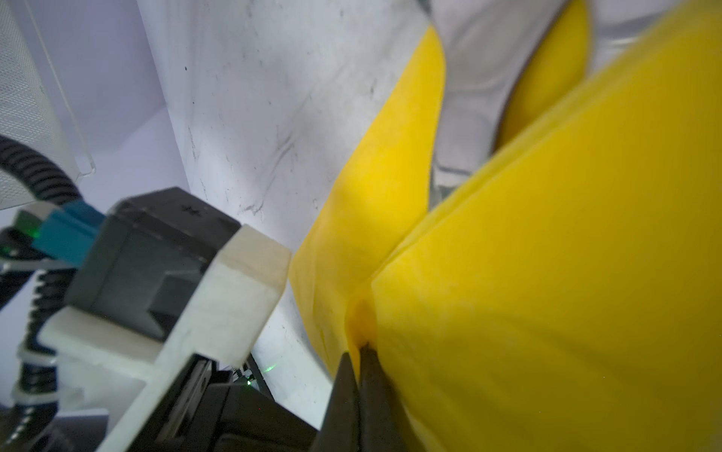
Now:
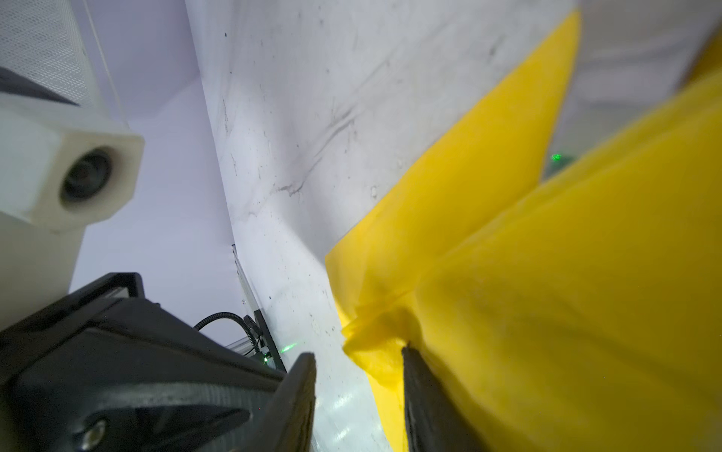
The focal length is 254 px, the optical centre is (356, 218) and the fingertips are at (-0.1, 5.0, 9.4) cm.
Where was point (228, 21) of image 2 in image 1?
[187, 56]
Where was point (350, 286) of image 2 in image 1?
[307, 290]
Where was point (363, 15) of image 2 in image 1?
[289, 59]
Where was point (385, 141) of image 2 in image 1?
[317, 160]
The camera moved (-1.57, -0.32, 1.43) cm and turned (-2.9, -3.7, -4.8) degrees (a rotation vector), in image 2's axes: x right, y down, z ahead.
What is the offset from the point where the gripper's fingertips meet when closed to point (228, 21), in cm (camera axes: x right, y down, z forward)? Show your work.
Match in image 1: (187, 56)
Lens distortion: small, but non-square pixels can throw off triangulation
Depth ≈ 20.4 cm
Right of the camera ≈ -10.3 cm
Down from the camera ≈ -14.9 cm
From the fingertips = (right, down, depth) − fingertips = (-10.3, -14.9, 20.4) − (-0.1, 5.0, 9.4) = (-10.2, -19.9, 11.0) cm
Between the fingers? no
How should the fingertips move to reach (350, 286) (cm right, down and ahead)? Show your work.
Match in image 1: (307, 290)
Lens distortion: small
Corrected for the turn = (307, 290) rotated by (2.9, 3.7, 4.8) degrees = (319, 272)
Shift in x = 319 − 350 = -31 px
Pixels from centre = 319 − 356 = -37 px
Depth = (focal length × move right − pixels from centre × move ahead) ÷ shift = (254 × (-1.57) − (-37) × 1.43) ÷ (-31) = (-398.78 − (-52.91)) ÷ (-31) = -345.87 ÷ (-31) = 11.2 cm
Right of the camera ≈ -0.3 cm
Down from the camera ≈ 2.8 cm
From the fingertips = (right, down, depth) − fingertips = (-0.3, 2.8, 11.2) − (-0.1, 5.0, 9.4) = (-0.2, -2.2, 1.8) cm
Between the fingers? no
